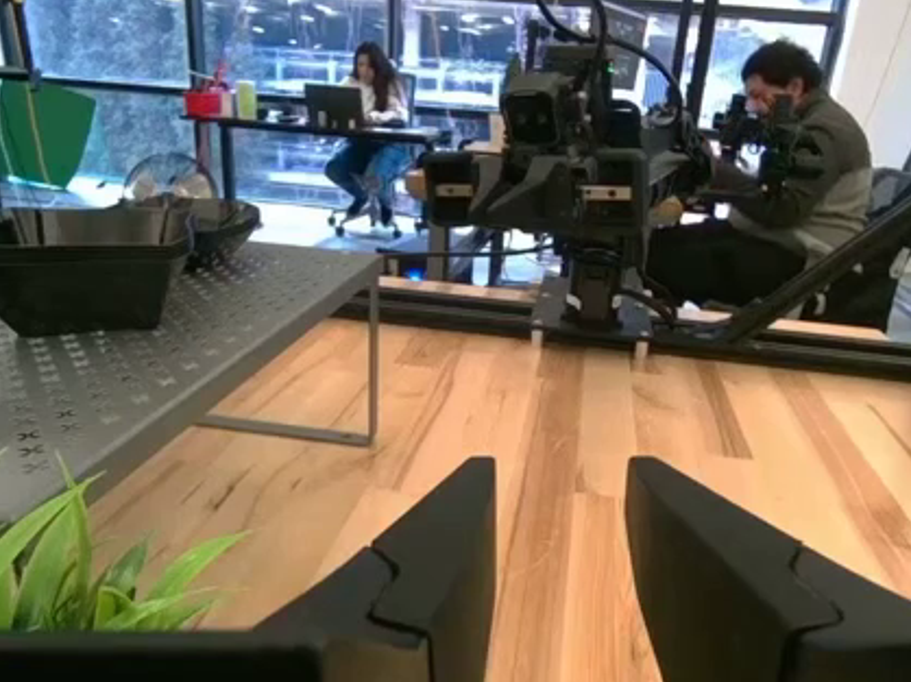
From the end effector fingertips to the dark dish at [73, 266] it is 10.1in.
